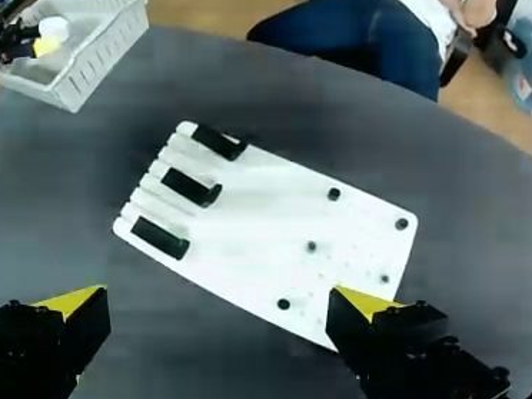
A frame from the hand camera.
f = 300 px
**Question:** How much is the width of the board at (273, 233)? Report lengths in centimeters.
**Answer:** Roughly 15.9 cm.

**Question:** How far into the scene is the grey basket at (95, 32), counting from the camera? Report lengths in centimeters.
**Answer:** Somewhere near 37.4 cm.

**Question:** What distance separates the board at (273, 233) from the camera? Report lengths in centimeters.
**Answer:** Estimated at 29.5 cm.

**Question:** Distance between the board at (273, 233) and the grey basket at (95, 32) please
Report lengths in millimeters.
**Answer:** Best guess: 373 mm.

